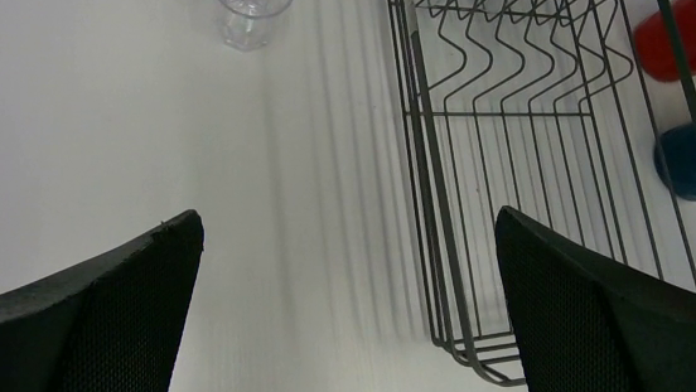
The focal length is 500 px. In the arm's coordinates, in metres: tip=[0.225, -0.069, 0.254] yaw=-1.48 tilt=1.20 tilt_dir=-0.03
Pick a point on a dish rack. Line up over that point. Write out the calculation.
Dish rack: pixel (528, 116)
Going straight down, the gripper lands at: (254, 276)
Gap right in the picture ≈ 0.259 m
Gap up in the picture ≈ 0.159 m
Picture right, in the arm's axes = (cos(yaw), sin(yaw)) = (cos(-1.48), sin(-1.48)) = (0.091, -0.996)
Picture up, in the arm's axes = (-sin(yaw), cos(yaw)) = (0.996, 0.091)
Move = gap right × picture right + gap up × picture up = 0.259 × (0.091, -0.996) + 0.159 × (0.996, 0.091) = (0.182, -0.243) m
Goal = tip + move = (0.225, -0.069) + (0.182, -0.243) = (0.407, -0.312) m
Length of the move = √(0.182² + (-0.243)²) = 0.304 m
Lined up to begin with (within 0.02 m)? 0.304 ≥ 0.02, so no
